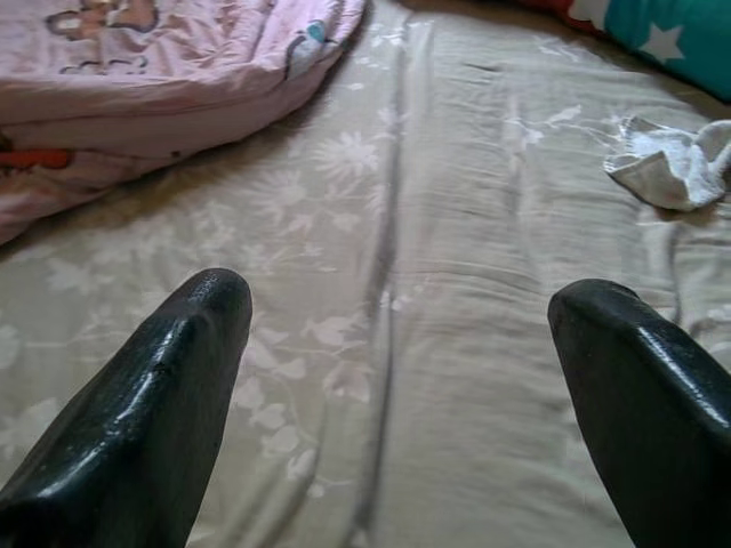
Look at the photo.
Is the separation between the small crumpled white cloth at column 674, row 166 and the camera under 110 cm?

yes

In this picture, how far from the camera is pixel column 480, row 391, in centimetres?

38.5 cm

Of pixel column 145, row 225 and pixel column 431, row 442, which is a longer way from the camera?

pixel column 145, row 225

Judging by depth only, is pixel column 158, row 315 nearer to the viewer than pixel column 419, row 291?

yes

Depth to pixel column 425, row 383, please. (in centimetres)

38.9 cm

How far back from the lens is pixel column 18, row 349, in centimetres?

39.4 cm

